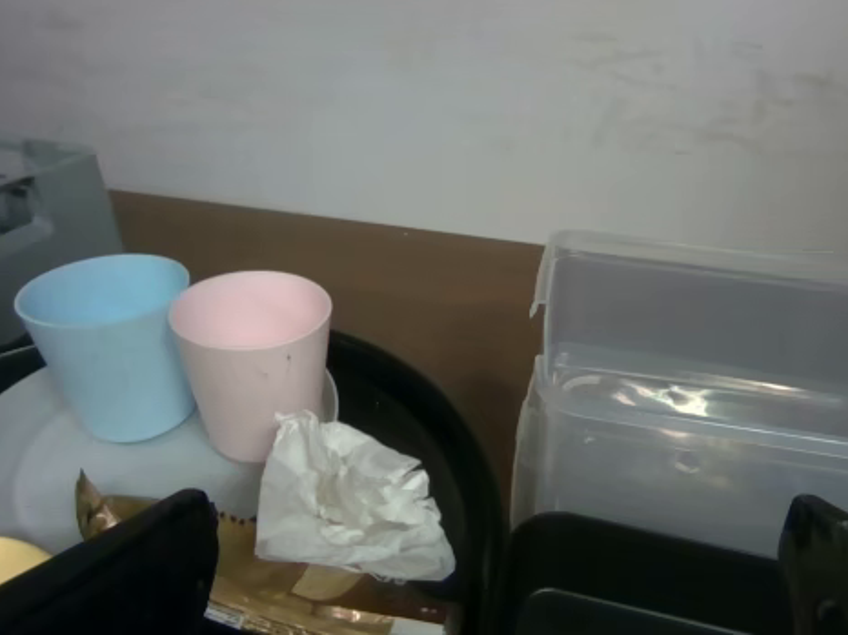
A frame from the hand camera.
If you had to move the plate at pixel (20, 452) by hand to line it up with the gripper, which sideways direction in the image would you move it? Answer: right
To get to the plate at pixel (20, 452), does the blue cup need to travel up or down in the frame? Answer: down
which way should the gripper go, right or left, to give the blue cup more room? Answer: right
